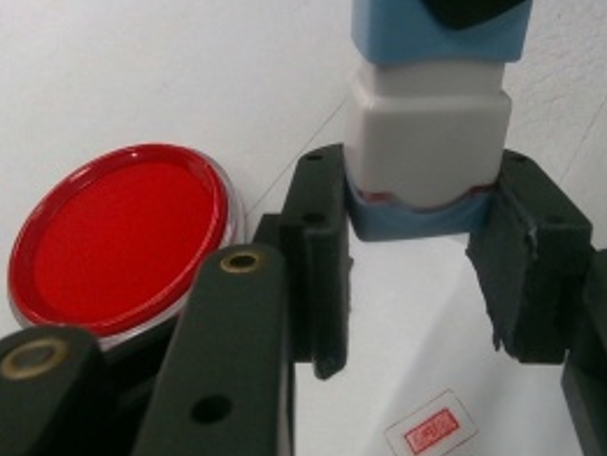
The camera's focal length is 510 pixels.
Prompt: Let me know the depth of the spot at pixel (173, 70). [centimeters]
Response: The spot at pixel (173, 70) sits about 24.8 centimeters away.

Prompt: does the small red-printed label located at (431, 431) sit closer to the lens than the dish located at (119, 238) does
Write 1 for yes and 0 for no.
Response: 1

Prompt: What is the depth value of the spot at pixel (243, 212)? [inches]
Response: I'd estimate 7.2 inches.

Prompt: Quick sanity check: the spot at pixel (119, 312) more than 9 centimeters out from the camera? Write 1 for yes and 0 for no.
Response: 1

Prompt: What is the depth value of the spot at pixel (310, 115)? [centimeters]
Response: 20.6 centimeters from the camera.

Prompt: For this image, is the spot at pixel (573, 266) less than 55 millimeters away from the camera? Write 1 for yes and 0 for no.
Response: 0

